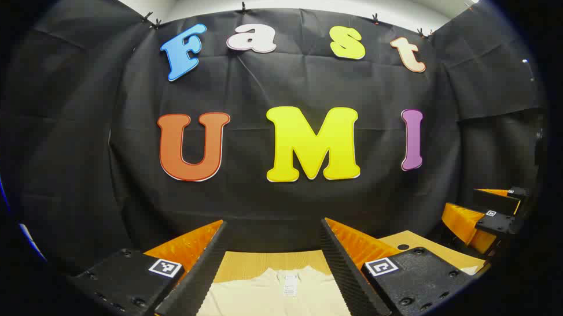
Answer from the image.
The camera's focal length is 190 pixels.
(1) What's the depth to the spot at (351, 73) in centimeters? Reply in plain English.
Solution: 68.3 cm.
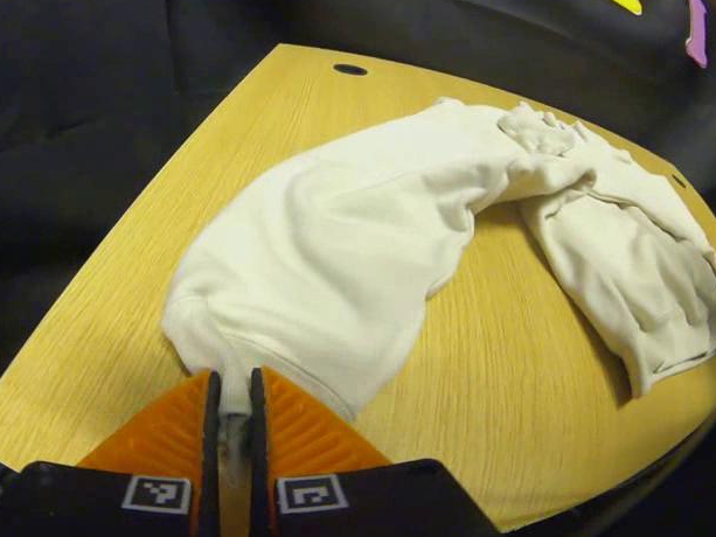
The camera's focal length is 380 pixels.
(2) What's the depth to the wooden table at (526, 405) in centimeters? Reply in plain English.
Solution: 17.1 cm.
